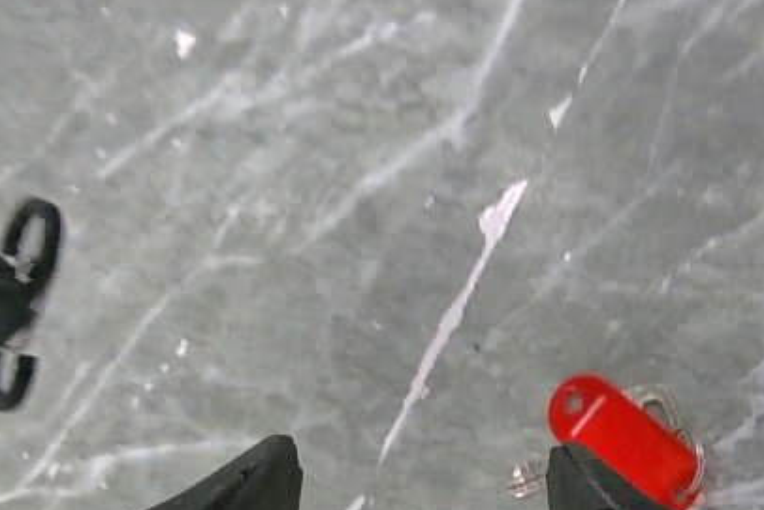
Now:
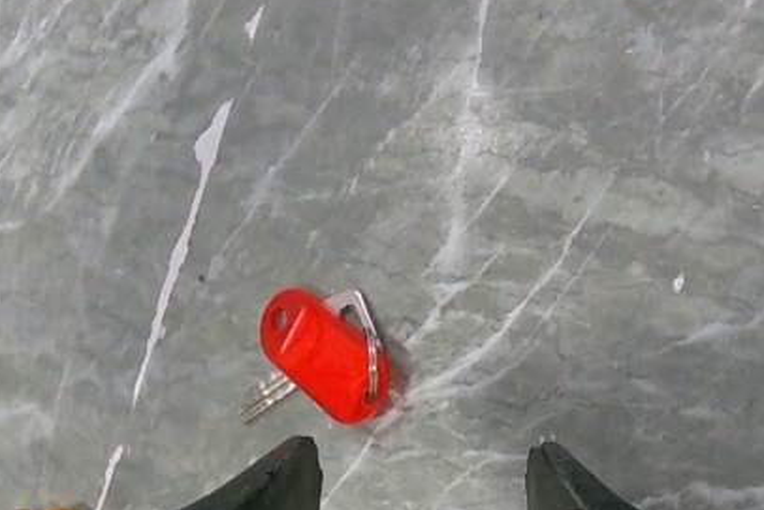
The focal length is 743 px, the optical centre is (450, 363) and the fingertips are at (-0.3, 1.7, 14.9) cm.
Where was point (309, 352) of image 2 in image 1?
[608, 439]
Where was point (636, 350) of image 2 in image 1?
out of view
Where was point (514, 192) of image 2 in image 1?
out of view
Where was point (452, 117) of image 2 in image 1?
out of view
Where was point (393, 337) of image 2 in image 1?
[699, 438]
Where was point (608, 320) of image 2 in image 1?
out of view
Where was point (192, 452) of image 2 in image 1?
out of view
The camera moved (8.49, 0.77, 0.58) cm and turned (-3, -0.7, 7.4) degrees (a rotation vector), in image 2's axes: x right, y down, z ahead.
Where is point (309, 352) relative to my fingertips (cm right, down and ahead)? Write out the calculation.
Match in image 1: (608, 439)
Lens distortion: small
Without the rotation = (608, 439) rotated by (3, 0.7, -7.4) degrees = (623, 379)
Shift in x = 623 - 309 = 314 px
Pixels from centre = 623 - 450 = 173 px
Depth = (focal length * move right - pixels from centre * move ahead) / shift = (743 * 8.49 - 173 * 0.58) / 314 = (6308.07 - 100.34) / 314 = 6207.73 / 314 = 19.8 cm
Right of the camera = (x - centre x) * depth / focal length = (309 - 450) * 19.8 / 743 = -3.8 cm
Down from the camera = (y - centre y) * depth / focal length = (352 - 363) * 19.8 / 743 = -0.3 cm
From the fingertips = (right, down, depth) - fingertips = (-3.8, -0.3, 19.8) - (-0.3, 1.7, 14.9) = (-3.5, -2.0, 4.9) cm
Would closing now pinch that exact spot? no
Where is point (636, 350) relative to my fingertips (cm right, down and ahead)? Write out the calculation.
Match in image 1: out of view, so can't triangulate
Estimated depth ≈ 16.2 cm
Right of the camera = (x - centre x) * depth / focal length = (636 - 450) * 16.2 / 743 = 4.1 cm
Down from the camera = (y - centre y) * depth / focal length = (350 - 363) * 16.2 / 743 = -0.3 cm
From the fingertips = (right, down, depth) - fingertips = (4.1, -0.3, 16.2) - (-0.3, 1.7, 14.9) = (4.4, -2.0, 1.3) cm
Would closing now pinch that exact spot? no
